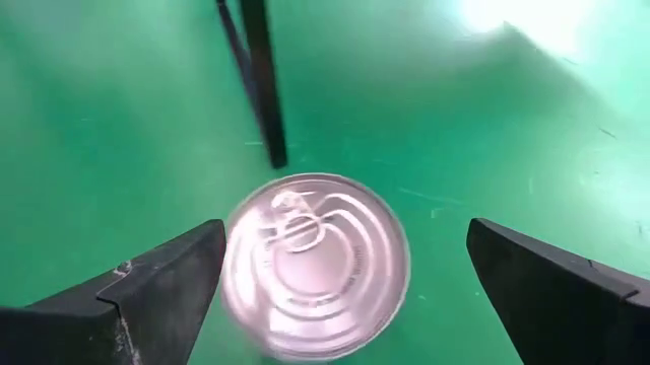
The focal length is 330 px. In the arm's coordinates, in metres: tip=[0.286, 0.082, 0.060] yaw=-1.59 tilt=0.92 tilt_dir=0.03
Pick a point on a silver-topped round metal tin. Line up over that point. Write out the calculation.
Silver-topped round metal tin: at (317, 263)
Going straight down, the gripper lands at: (352, 287)
Gap right in the image: about -0.017 m
Gap up in the image: about 0.012 m
Image right, in the arm's axes = (cos(yaw), sin(yaw)) = (cos(-1.59), sin(-1.59)) = (-0.019, -1.000)
Image up, in the arm's axes = (-sin(yaw), cos(yaw)) = (1.000, -0.019)
Move = gap right * image right + gap up * image up = -0.017 * (-0.019, -1.000) + 0.012 * (1.000, -0.019) = (0.012, 0.017) m
Target = tip + move = (0.286, 0.082) + (0.012, 0.017) = (0.298, 0.099) m
Length of the move = sqrt(0.012^2 + 0.017^2) = 0.021 m
Lined up before the move (within 0.02 m)? 0.021 >= 0.02, so no
